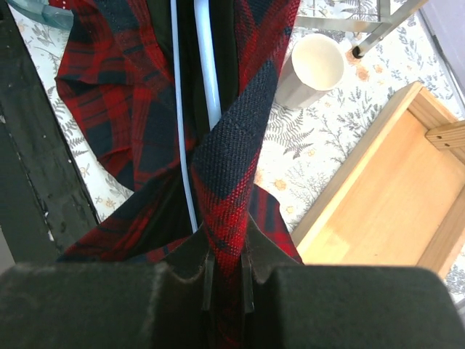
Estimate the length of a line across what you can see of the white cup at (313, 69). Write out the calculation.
Physical size ≈ 11.3 cm
Edge pixels: (293, 108), (331, 38)
Size in pixels = √((331 - 293)² + (108 - 38)²) = 80 px
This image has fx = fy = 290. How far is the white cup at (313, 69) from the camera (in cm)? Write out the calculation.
Distance from the camera = focal length · physical size / size in pixels = 290 · 11.3 / 80 = 41.0 cm
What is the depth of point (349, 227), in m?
0.491
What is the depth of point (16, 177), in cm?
40.5
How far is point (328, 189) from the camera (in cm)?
47.7
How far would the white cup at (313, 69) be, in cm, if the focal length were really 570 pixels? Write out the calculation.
Distance from the camera = focal length · physical size / size in pixels = 570 · 11.3 / 80 = 80.5 cm
